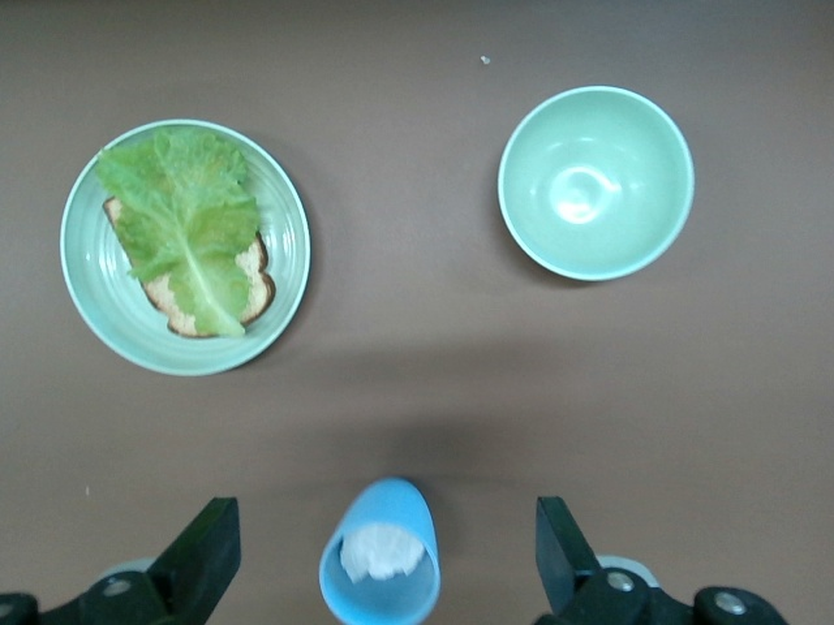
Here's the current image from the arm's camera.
<question>For the next grasp on the green bowl at pixel (594, 172), shift left or shift right?
1) left
2) right</question>
<answer>2)</answer>
<question>Distance, please: fingertips to the blue cup at pixel (400, 599).
1) 9.7 in
2) 16.9 in</question>
<answer>1)</answer>
<question>Up or down, going by the wrist camera, to point the end effector at the green bowl at pixel (594, 172)?
1) up
2) down</question>
<answer>1)</answer>
<question>Robot self-check: advance 7 in in gripper direction; still short of the green bowl at pixel (594, 172)?
1) Yes
2) No</question>
<answer>1)</answer>
